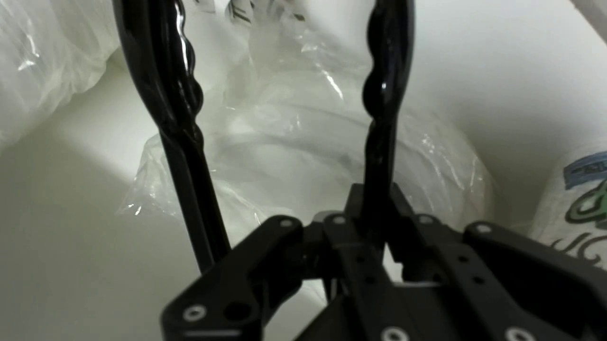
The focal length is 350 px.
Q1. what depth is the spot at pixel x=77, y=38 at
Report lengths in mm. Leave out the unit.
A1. 195

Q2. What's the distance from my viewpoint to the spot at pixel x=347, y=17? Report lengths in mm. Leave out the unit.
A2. 187

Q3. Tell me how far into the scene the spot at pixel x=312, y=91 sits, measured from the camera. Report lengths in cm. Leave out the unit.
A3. 19

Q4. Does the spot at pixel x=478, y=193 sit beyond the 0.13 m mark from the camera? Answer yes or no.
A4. Yes.

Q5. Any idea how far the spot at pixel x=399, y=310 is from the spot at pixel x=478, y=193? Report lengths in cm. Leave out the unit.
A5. 15

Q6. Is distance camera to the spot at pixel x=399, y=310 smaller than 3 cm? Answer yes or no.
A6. No.

